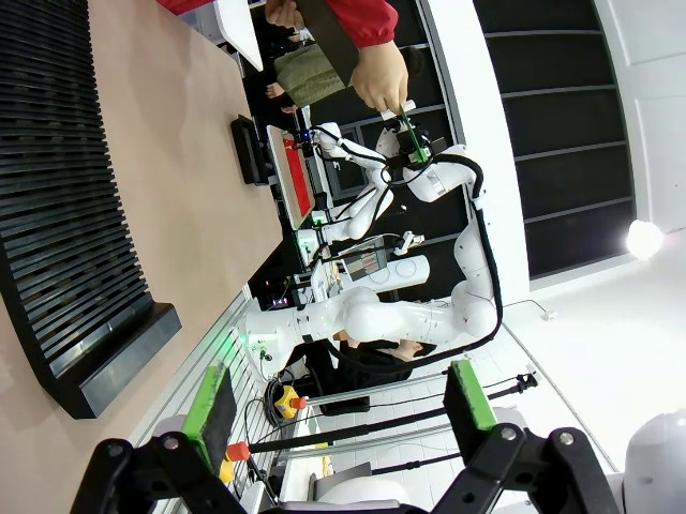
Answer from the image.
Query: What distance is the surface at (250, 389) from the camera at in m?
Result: From the viewpoint of this photo, the surface at (250, 389) is 0.986m away.
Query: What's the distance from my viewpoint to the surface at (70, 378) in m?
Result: The surface at (70, 378) is at a depth of 0.230m.
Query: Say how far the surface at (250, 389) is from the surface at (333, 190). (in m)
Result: Measured point to point, the surface at (250, 389) and the surface at (333, 190) are 4.155m apart.
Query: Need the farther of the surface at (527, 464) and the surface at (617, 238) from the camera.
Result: Of the surface at (527, 464) and the surface at (617, 238), the one sitting further away is the surface at (617, 238).
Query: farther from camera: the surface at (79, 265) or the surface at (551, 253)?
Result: Ranking the surface at (79, 265) and the surface at (551, 253) by depth, the farther comes out as the surface at (551, 253).
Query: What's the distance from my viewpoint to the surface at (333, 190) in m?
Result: The surface at (333, 190) is at a depth of 4.938m.
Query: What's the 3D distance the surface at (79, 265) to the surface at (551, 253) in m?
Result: In the real scene, the surface at (79, 265) and the surface at (551, 253) are separated by 5.871m, point to point.
